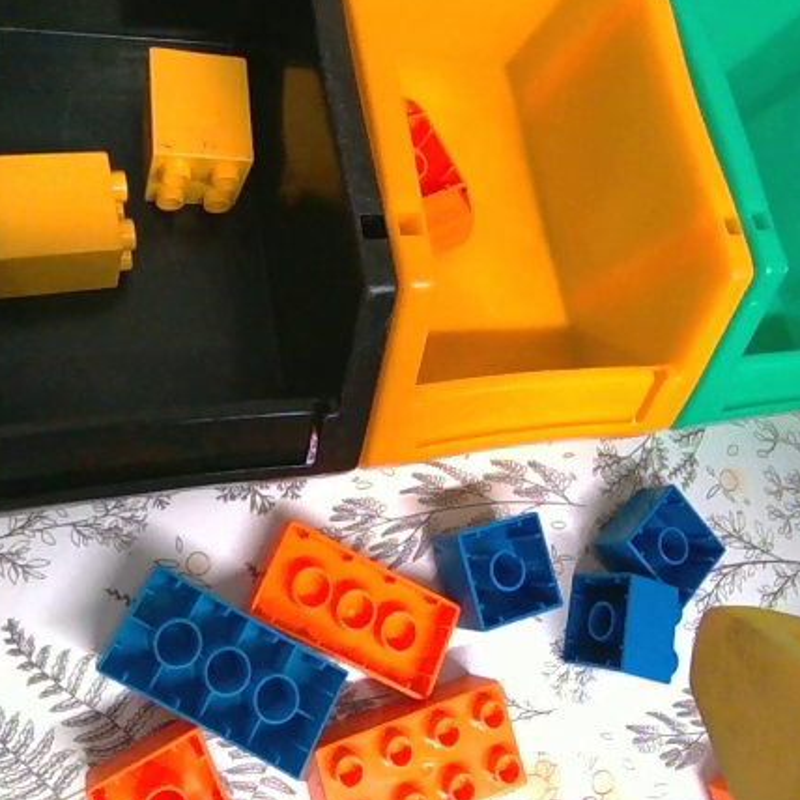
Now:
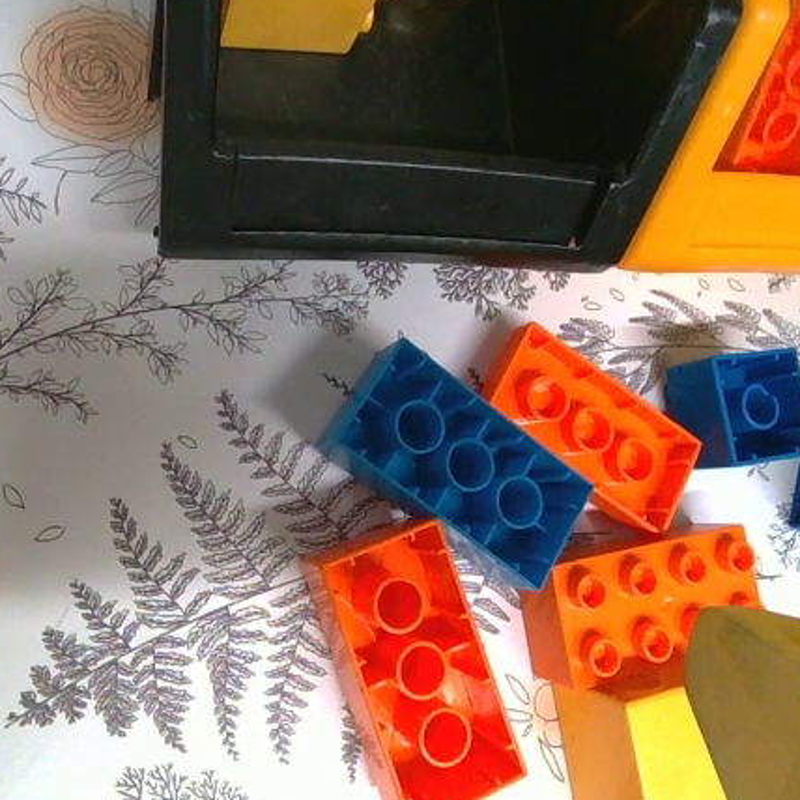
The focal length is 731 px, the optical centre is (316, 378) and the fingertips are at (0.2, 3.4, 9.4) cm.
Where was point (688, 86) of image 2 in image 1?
[366, 342]
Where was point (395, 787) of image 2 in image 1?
out of view
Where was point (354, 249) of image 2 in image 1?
[103, 496]
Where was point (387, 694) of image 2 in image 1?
out of view
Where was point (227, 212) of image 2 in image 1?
out of view
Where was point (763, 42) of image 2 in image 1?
[422, 302]
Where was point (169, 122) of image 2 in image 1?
out of view
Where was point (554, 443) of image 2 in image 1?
[322, 627]
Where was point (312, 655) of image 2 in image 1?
out of view
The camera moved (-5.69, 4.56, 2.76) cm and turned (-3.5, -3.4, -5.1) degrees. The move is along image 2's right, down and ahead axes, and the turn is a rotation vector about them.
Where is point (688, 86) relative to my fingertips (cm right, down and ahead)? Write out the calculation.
Match in image 1: (366, 342)
Lens distortion: small
Without the rotation = (366, 342) rotated by (3.5, 3.4, 5.1) degrees = (415, 303)
Shift in x = 415 − 688 = -273 px
Pixels from centre = 415 − 316 = 99 px
Depth = (focal length × move right − pixels from centre × move ahead) ÷ shift = (731 × (-5.69) − 99 × 2.76) ÷ (-273) = (-4159.39 − 273.24) ÷ (-273) = -4432.63 ÷ (-273) = 16.2 cm
Right of the camera ≈ 8.4 cm
Down from the camera ≈ -6.6 cm
Offset = (right, down, depth) − fingertips = (8.4, -6.6, 16.2) − (0.2, 3.4, 9.4) = (8.2, -10.0, 6.8) cm
Between the fingers? no
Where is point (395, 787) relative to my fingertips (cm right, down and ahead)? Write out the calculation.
Match in image 1: out of view, so can't triangulate
Depth by eye ≈ 16.3 cm
Right of the camera = (x − centre x) × depth ÷ focal length = (395 − 316) × 16.3 ÷ 731 = 1.8 cm
Down from the camera = (y − centre y) × depth ÷ focal length = (787 − 378) × 16.3 ÷ 731 = 9.1 cm
Offset = (right, down, depth) − fingertips = (1.8, 9.1, 16.3) − (0.2, 3.4, 9.4) = (1.6, 5.7, 6.9) cm
Between the fingers? no
